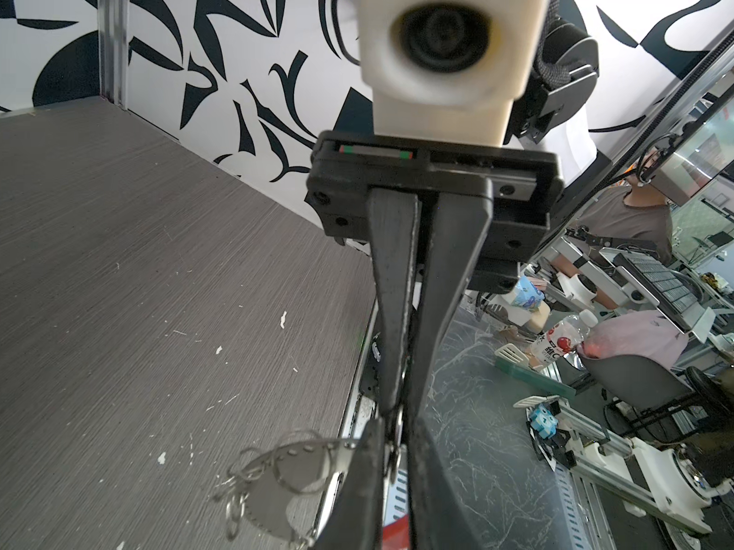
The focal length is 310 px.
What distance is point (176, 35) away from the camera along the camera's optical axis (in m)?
0.666

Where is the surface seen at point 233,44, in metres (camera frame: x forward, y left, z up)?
(0.650, 0.273, 0.449)

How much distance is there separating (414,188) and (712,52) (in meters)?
0.756

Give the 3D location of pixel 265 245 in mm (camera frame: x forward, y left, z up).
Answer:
(655, 205, 58)

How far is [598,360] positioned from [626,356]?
0.334ft

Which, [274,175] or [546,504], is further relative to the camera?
[274,175]

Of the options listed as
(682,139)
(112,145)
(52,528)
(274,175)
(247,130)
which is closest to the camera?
(52,528)

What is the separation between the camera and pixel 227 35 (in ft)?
2.112

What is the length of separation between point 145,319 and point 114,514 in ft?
0.704

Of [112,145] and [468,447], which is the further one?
[112,145]

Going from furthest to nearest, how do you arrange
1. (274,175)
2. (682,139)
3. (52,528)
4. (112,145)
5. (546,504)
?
(274,175), (112,145), (546,504), (682,139), (52,528)

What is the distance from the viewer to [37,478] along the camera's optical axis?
1.086 ft

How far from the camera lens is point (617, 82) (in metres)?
0.528

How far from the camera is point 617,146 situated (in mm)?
586

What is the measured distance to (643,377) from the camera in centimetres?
109.6

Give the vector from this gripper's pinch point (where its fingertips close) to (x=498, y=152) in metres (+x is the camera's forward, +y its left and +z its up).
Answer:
(0.020, -0.044, 0.093)

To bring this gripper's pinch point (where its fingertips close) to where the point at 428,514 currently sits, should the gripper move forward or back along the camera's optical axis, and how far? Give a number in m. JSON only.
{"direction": "back", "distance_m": 0.035}

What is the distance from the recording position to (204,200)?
659 millimetres

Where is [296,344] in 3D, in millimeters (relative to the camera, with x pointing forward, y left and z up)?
(541, 116, -109)

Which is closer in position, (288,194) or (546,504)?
(546,504)

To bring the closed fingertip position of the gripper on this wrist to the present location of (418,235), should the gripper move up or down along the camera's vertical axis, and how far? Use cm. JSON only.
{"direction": "up", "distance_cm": 6.2}

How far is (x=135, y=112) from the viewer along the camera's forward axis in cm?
78.6

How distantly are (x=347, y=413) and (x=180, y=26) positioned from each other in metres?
0.788

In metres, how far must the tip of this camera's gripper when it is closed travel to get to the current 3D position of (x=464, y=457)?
0.542

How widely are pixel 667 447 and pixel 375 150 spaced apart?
41.10 inches

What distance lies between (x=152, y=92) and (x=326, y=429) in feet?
2.617

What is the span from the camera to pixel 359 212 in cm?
13.1
